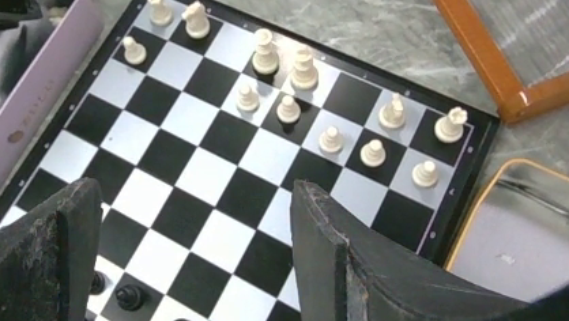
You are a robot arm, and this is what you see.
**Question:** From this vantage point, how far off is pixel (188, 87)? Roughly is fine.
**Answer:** 42 centimeters

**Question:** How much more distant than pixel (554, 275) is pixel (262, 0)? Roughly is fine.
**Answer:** 7 centimeters

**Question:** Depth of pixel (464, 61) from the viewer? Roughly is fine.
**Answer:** 44 centimeters

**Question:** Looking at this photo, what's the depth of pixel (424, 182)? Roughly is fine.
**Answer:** 39 centimeters

